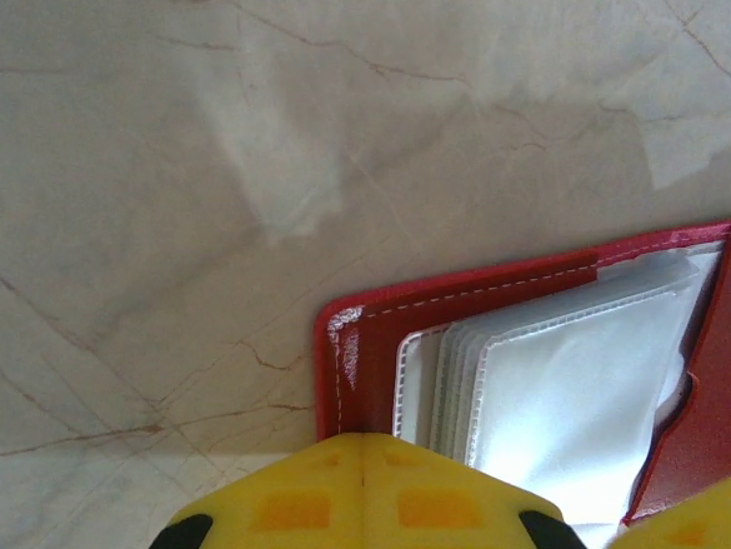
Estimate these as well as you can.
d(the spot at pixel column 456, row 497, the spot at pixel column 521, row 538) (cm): 1.3
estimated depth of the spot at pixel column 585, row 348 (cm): 9.5
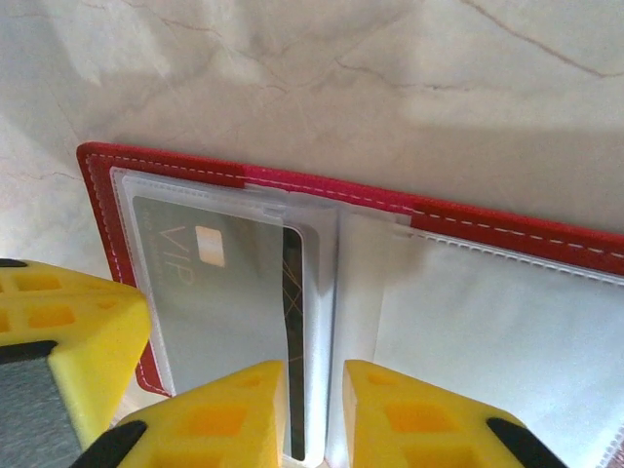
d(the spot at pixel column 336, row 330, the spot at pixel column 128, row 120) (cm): 8.4
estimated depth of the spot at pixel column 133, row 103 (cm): 10.6
